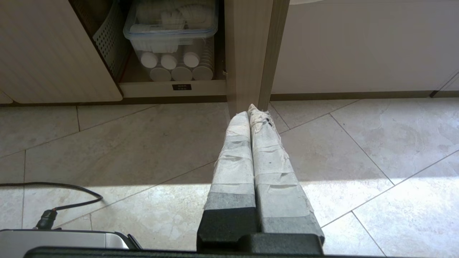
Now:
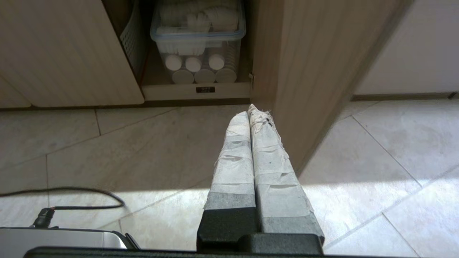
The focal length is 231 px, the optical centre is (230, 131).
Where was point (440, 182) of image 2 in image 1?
[413, 180]
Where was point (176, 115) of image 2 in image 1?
[155, 112]
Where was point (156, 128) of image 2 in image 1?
[134, 125]
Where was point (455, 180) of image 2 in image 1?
[429, 179]
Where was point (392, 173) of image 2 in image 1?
[365, 171]
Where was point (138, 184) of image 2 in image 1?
[112, 179]
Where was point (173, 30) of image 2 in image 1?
[146, 28]
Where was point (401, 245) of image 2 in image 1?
[367, 243]
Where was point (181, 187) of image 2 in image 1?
[153, 183]
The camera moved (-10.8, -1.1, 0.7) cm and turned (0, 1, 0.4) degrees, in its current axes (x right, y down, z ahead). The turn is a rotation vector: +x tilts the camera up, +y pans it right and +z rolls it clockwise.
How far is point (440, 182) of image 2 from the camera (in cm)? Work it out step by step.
Match in image 1: (413, 180)
Lens distortion: too large to triangulate
Depth by eye ≈ 76.9 cm
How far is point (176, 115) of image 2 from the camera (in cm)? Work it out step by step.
Match in image 1: (155, 112)
Lens distortion: small
Without the rotation = (155, 112) rotated by (0, -1, -0.4) degrees = (150, 112)
Disparity in x = 150 - 176 = -26 px
Pixels from centre = 150 - 230 = -80 px
Depth = (focal length * move right - pixels from centre * move ahead) / disparity = (231 * (-10.8) - (-80) * 0.7) / (-26) = (-2494.8 - (-56)) / (-26) = -2438.8 / (-26) = 93.8 cm
